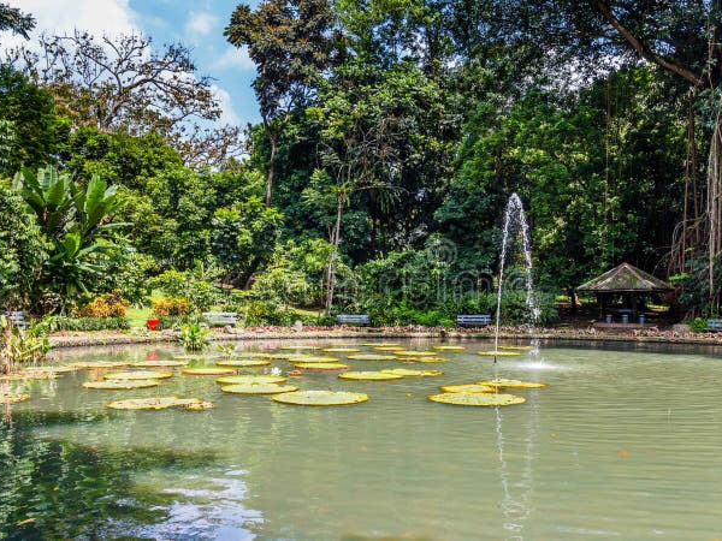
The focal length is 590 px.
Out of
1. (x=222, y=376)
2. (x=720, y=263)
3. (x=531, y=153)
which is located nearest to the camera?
(x=222, y=376)

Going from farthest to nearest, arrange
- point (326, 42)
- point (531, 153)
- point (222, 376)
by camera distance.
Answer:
1. point (326, 42)
2. point (531, 153)
3. point (222, 376)

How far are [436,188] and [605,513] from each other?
22441mm

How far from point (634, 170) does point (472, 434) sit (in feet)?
62.7

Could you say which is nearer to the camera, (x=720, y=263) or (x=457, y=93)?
(x=720, y=263)

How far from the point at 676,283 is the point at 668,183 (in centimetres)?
506

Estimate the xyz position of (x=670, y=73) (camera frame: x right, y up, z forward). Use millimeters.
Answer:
(9704, 6160, 18464)

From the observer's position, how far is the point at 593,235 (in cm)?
2028

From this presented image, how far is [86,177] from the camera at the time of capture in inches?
962

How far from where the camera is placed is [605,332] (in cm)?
1721

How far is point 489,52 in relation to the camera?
20.5m

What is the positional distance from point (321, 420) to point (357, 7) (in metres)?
24.3

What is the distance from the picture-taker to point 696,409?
591 centimetres

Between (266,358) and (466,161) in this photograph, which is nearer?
(266,358)

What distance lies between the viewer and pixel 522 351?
1267 centimetres

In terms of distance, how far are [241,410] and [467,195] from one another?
1744 cm

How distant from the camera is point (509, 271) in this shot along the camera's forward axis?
2157cm

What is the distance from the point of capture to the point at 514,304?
1936 centimetres

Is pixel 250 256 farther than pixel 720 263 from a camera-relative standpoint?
Yes

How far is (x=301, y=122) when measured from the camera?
81.9 feet

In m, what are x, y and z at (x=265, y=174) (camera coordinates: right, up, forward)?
(-4.48, 4.48, 27.83)

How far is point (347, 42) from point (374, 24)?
142 cm

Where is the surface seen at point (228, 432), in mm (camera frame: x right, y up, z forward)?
(-1116, -1360, 4992)
